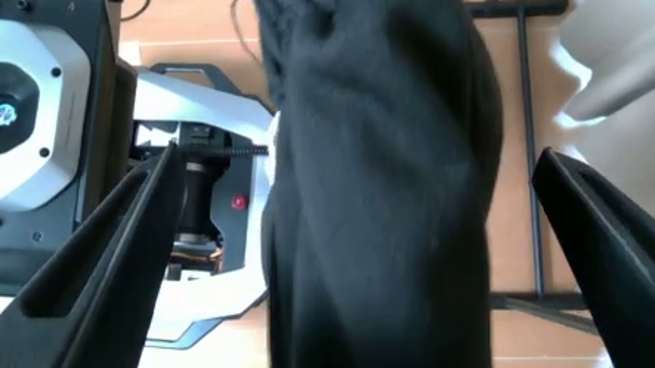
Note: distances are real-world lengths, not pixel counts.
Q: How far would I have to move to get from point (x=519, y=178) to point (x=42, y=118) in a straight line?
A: about 1099 millimetres
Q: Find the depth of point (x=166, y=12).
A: about 1329 millimetres
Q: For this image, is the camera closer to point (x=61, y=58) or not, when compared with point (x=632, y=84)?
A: yes
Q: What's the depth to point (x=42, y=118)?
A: about 377 millimetres
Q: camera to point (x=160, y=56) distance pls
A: about 1313 millimetres
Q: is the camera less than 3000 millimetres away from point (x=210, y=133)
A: yes
